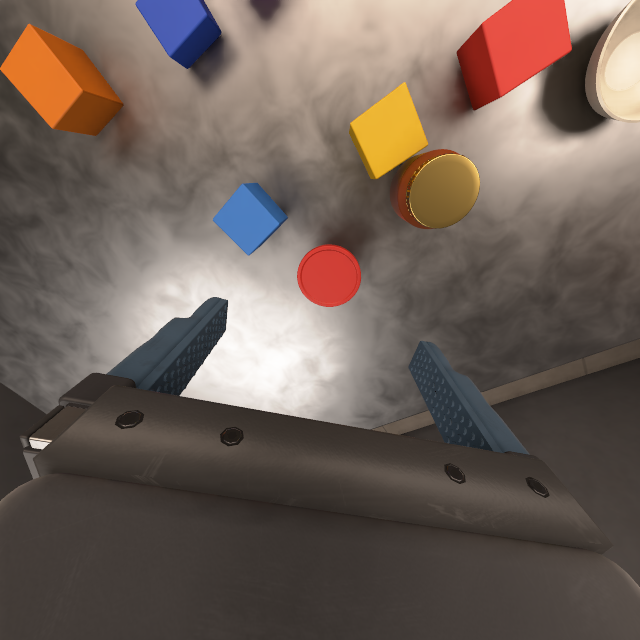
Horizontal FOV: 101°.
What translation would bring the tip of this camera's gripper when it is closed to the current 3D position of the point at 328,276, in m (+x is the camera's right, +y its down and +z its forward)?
(0.010, -0.073, 0.233)

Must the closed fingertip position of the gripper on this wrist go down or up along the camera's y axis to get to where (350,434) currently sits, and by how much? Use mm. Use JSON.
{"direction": "down", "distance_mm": 19}

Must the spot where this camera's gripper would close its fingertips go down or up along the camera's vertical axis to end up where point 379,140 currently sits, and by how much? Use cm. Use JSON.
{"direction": "up", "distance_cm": 21.0}

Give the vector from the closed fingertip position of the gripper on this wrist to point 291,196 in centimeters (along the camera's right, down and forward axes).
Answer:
(-4.4, -19.1, 23.5)

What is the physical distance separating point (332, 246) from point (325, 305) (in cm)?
9.1

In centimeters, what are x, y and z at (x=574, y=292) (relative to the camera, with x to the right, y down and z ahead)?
(41.0, -4.4, 42.3)

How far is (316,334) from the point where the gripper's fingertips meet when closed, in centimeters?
34.6

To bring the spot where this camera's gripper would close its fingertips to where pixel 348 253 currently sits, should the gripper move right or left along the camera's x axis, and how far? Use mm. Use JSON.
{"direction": "right", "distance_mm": 38}

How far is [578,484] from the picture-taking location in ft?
3.81

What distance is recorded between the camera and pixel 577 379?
1.50 meters

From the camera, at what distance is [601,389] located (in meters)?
1.40

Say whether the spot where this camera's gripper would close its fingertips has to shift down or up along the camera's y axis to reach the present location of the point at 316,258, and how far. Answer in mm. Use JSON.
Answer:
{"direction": "up", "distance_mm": 97}

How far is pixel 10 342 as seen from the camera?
56.5 cm

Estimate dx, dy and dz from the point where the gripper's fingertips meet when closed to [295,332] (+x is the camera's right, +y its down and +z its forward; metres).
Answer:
(-0.049, 0.015, 0.347)

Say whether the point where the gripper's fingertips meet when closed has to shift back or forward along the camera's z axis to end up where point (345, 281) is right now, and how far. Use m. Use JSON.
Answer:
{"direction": "forward", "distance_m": 0.235}

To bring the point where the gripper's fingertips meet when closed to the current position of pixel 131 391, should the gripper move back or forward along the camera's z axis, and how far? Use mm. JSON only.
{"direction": "back", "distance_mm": 93}

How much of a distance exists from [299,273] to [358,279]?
3.41 inches

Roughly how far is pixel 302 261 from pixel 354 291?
88mm

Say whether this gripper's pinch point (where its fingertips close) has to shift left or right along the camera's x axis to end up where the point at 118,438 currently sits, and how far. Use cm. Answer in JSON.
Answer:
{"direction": "left", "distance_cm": 4.0}

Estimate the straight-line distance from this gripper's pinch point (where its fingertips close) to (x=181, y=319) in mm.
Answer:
74
